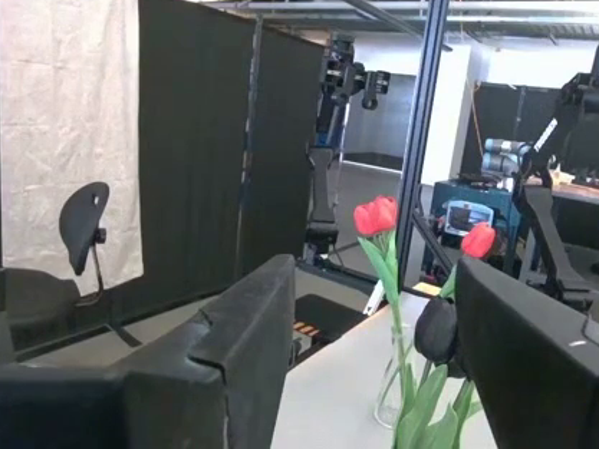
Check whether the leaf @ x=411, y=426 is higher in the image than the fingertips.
no
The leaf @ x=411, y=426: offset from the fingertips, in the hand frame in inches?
1.8 right, 8.9 down, 6.4 forward
